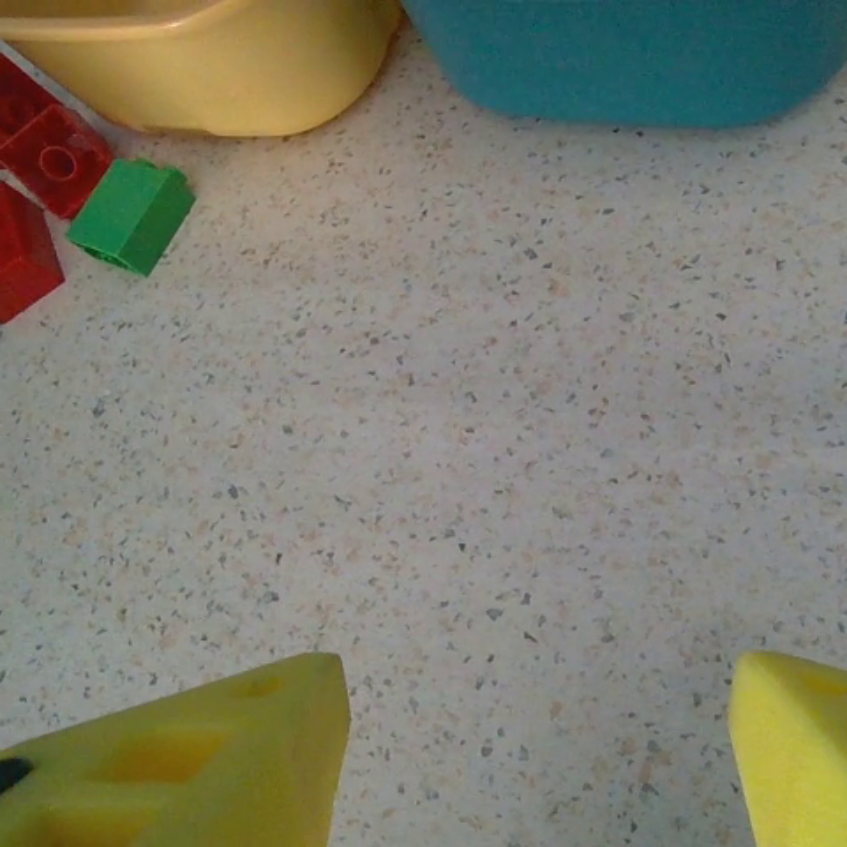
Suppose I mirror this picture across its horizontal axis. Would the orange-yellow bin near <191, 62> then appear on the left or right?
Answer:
left
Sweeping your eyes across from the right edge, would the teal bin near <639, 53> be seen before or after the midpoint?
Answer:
before
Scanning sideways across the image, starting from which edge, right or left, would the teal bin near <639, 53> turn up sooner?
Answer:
right
